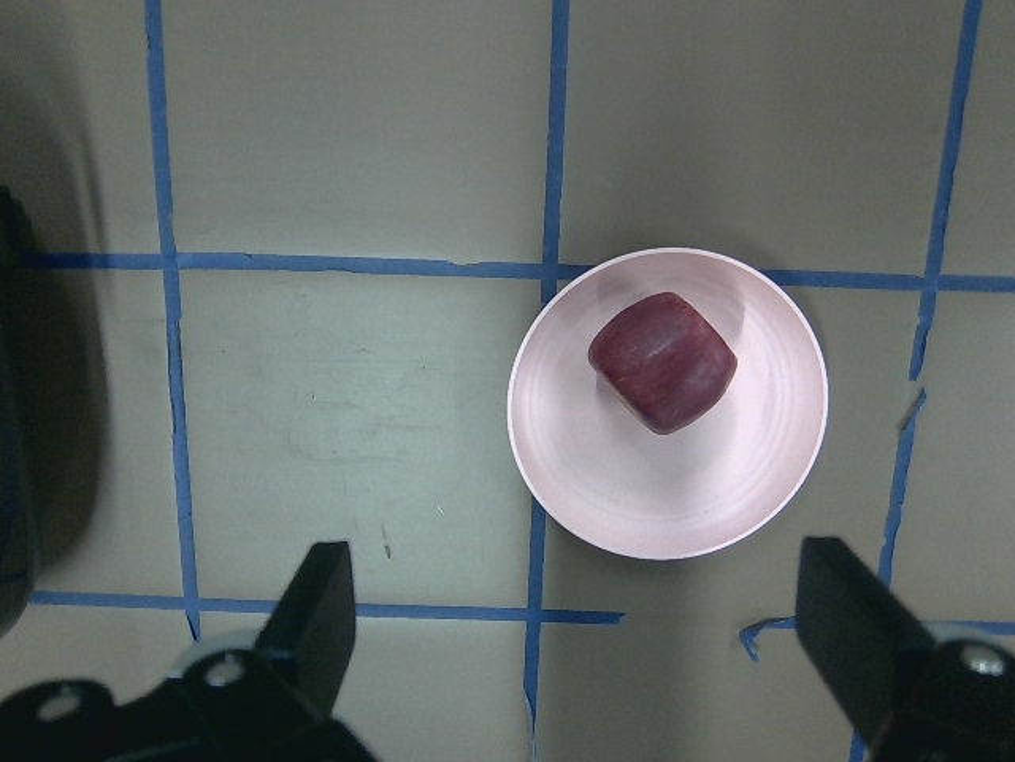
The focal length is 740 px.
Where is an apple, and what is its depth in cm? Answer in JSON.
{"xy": [662, 362], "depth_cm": 40.5}
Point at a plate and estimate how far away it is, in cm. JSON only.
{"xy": [666, 491], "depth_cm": 49.1}
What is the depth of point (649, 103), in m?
0.443
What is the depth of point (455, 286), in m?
0.467
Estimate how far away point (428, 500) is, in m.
0.500
